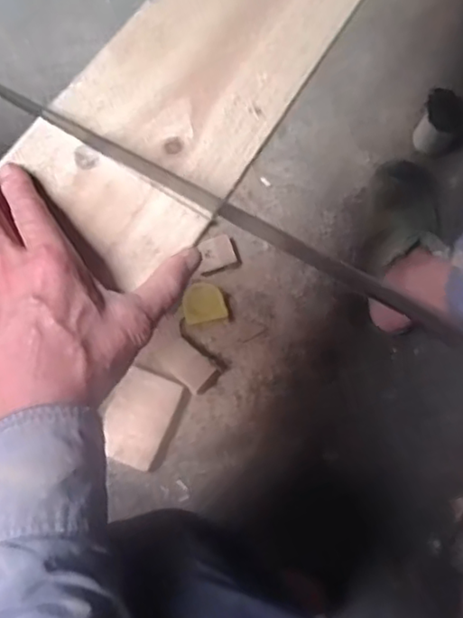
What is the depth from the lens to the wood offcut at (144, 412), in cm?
83.3
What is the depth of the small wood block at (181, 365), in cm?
84.4
